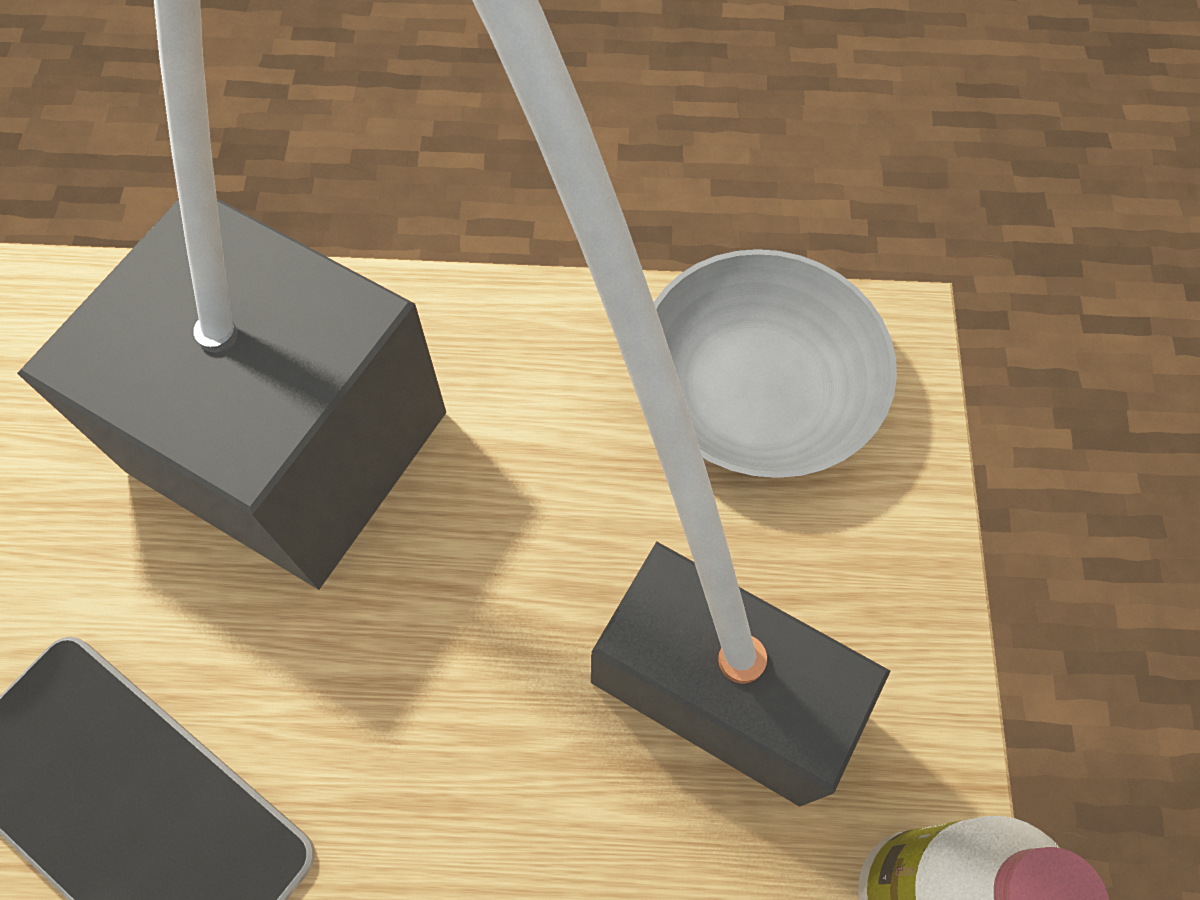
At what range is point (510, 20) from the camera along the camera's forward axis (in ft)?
0.676

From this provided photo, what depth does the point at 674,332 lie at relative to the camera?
1.696 ft

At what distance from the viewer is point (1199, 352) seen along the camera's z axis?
136.5 centimetres

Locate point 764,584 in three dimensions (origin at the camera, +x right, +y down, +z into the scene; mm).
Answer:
(78, 64, 480)

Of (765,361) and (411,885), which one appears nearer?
(411,885)

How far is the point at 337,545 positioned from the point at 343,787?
4.22 inches

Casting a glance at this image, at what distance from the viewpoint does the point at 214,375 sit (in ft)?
1.313

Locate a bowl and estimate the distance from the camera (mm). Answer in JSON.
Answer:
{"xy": [777, 361], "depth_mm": 524}

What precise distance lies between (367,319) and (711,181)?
1139 millimetres

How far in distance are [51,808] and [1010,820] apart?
15.11 inches

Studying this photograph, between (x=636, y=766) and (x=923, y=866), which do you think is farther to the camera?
(x=636, y=766)

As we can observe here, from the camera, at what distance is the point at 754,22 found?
5.228 ft

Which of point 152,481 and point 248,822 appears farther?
point 152,481

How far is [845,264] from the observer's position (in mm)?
1414

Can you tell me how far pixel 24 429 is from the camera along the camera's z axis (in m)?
0.507

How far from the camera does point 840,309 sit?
1.695 feet

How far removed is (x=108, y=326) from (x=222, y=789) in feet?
0.658

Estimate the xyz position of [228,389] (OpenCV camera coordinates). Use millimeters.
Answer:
(-147, -24, 398)
